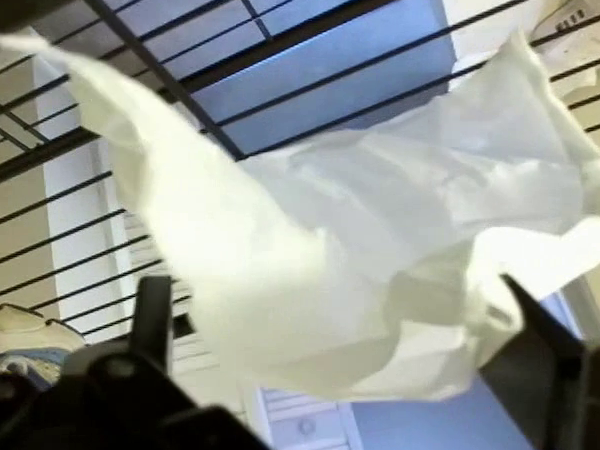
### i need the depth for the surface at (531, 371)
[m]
0.146

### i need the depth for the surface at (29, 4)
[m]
0.192

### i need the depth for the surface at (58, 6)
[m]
0.196

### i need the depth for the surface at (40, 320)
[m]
0.360

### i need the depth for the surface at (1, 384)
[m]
0.107

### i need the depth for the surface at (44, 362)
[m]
0.352

